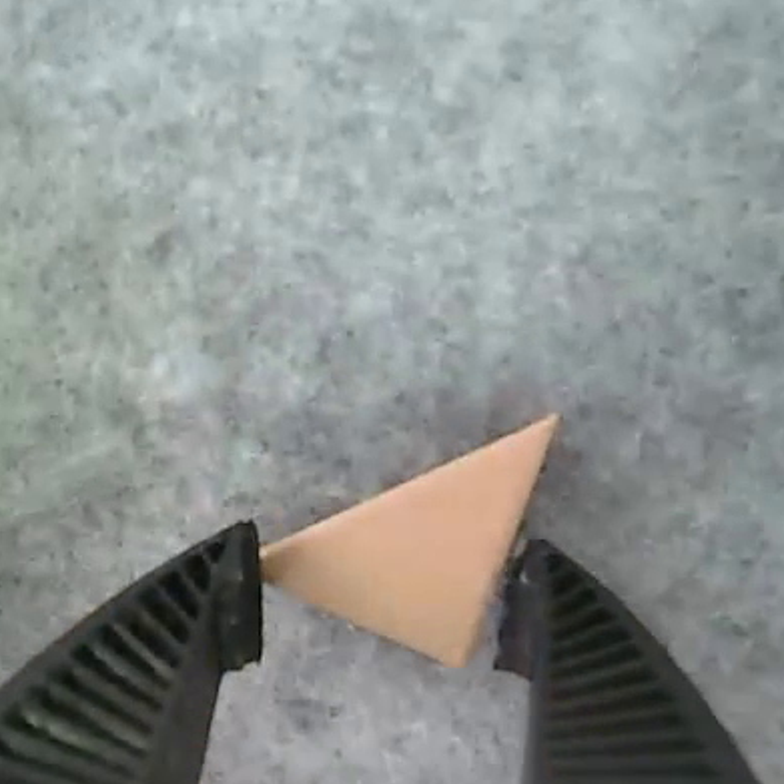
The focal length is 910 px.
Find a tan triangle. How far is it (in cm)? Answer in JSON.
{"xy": [410, 560], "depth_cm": 11.6}
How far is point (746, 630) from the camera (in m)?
0.119
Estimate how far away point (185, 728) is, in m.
0.095
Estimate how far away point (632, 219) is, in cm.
12.2
